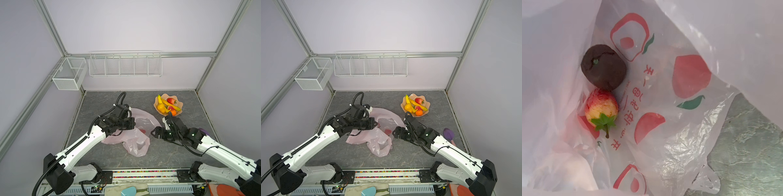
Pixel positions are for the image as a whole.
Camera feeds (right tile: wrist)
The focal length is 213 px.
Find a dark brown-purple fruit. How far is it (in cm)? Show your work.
Position in the image: (603, 66)
Edges: (590, 82), (616, 52)
Size in the image = √((616 − 590)² + (82 − 52)²) = 40 px
Real size ≈ 5.3 cm
Depth = focal length × real size / size in the image = 213 × 5.3 / 40 = 28.2 cm
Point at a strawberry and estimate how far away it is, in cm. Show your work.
Position in the image: (601, 108)
Edges: (584, 109), (616, 116)
Size in the image = √((616 − 584)² + (116 − 109)²) = 33 px
Real size ≈ 4.7 cm
Depth = focal length × real size / size in the image = 213 × 4.7 / 33 = 30.3 cm
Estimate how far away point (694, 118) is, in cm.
25.9
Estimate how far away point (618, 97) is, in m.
0.333
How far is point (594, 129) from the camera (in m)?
0.330
